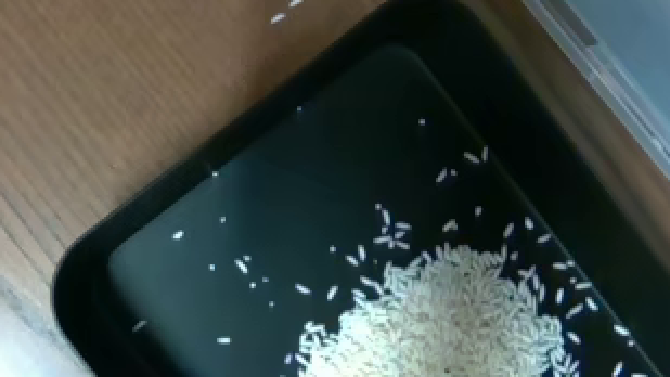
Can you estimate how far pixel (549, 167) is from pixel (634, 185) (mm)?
The distance separating pixel (634, 185) and pixel (549, 167) is roughly 42 millimeters.
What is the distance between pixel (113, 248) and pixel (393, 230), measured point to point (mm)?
In the real scene, pixel (113, 248) and pixel (393, 230) are separated by 114 millimeters, point to point.
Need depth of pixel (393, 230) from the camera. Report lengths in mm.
Pixel (393, 230) sits 297 millimeters from the camera.
